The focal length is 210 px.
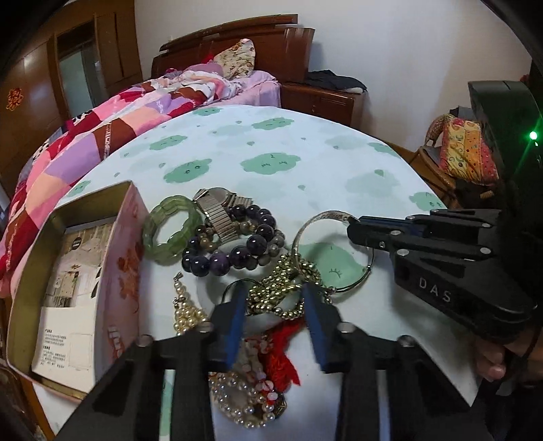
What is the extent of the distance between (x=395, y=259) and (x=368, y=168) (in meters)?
0.173

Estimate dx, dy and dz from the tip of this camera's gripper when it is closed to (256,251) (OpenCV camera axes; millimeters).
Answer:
(-11, -23, 8)

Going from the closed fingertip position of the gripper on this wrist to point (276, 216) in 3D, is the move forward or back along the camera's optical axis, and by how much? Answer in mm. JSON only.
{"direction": "forward", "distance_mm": 62}

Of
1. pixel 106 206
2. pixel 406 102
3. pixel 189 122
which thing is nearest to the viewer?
pixel 106 206

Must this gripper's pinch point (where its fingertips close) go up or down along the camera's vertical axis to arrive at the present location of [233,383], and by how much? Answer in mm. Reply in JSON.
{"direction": "down", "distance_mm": 52}

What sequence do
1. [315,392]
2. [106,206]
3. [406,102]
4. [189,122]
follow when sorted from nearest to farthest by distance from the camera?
[315,392], [106,206], [189,122], [406,102]

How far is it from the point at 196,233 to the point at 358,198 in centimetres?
16.1

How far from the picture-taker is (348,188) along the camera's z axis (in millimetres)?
213

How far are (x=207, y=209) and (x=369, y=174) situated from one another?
18.6 cm

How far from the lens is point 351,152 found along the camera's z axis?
0.258 metres

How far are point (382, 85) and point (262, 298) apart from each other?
5.628ft

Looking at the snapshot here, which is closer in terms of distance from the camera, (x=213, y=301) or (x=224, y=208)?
(x=213, y=301)

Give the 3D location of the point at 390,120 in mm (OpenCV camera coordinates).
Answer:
(916, -890, 1284)

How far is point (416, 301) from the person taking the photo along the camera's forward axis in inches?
5.06

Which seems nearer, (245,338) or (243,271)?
(245,338)

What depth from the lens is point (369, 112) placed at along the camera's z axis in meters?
1.331

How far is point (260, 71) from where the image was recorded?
1236 mm

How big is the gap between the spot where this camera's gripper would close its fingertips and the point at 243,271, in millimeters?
34

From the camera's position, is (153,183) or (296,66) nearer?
(153,183)

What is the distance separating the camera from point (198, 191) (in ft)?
0.670

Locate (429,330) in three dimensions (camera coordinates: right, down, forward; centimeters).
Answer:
(11.5, 7.1, 11.1)

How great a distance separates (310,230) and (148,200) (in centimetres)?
18.8

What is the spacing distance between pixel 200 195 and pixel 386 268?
0.574ft

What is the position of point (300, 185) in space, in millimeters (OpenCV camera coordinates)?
(29, -53, 220)

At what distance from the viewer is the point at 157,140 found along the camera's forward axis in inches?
12.40

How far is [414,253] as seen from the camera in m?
0.091

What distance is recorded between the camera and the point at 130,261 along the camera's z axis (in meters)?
0.139
